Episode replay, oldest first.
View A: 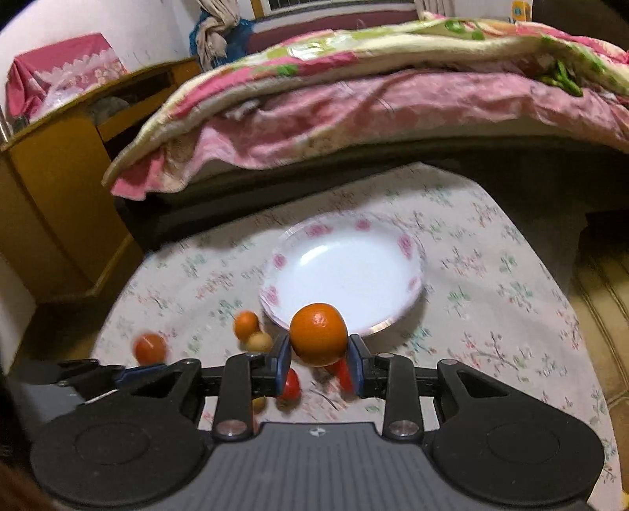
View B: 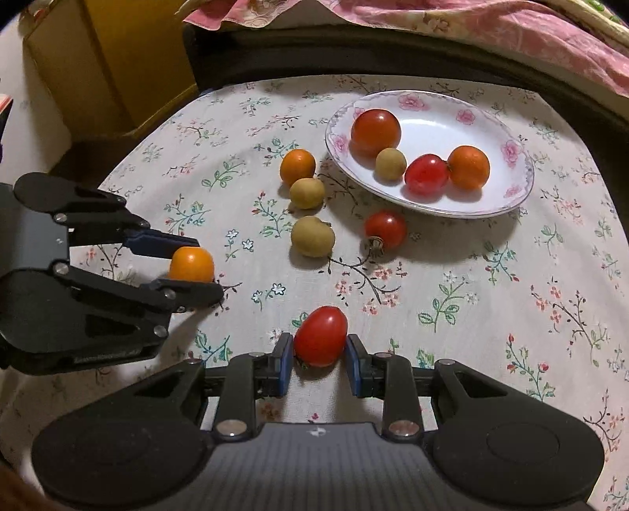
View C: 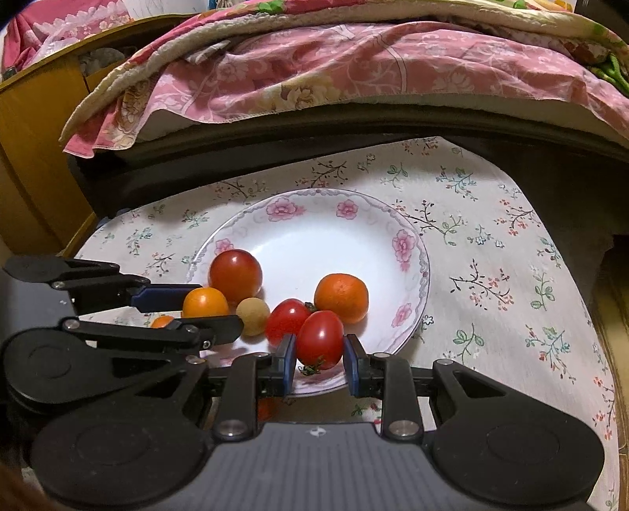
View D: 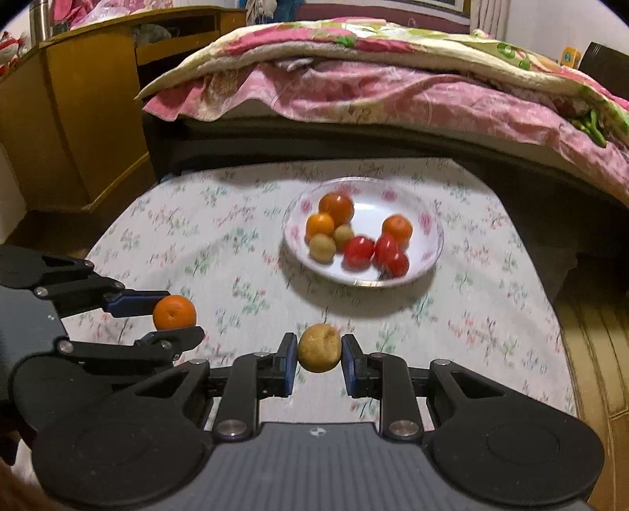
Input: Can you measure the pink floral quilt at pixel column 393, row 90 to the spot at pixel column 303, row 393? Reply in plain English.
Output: Looks like 15.9 inches.
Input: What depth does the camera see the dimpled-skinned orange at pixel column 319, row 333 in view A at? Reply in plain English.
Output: Somewhere near 5.2 inches.
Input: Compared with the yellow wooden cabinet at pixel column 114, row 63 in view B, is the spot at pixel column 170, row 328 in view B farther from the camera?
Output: No
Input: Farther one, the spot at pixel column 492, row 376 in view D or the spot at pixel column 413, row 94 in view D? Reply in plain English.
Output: The spot at pixel column 413, row 94 in view D lies farther out.
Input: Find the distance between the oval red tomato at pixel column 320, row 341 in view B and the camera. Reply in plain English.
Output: Around 5.4 inches.
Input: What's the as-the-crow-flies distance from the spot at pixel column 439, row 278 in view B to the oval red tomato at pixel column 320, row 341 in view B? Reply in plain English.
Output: Best guess: 3.8 inches.
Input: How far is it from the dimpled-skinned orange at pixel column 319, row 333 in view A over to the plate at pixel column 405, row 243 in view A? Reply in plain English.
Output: Roughly 8.6 inches.
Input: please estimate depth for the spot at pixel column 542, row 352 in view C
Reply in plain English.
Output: 6.3 inches from the camera.
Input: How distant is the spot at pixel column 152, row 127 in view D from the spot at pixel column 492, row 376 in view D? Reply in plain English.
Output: Around 23.1 inches.
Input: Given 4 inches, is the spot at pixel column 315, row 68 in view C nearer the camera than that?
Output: No
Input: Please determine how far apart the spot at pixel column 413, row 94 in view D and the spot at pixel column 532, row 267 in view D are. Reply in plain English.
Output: Roughly 11.7 inches in a straight line.
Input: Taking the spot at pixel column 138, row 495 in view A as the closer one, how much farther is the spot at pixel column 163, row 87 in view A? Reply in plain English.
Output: Looks like 38.2 inches.
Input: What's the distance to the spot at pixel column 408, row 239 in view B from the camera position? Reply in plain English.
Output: About 8.0 inches from the camera.
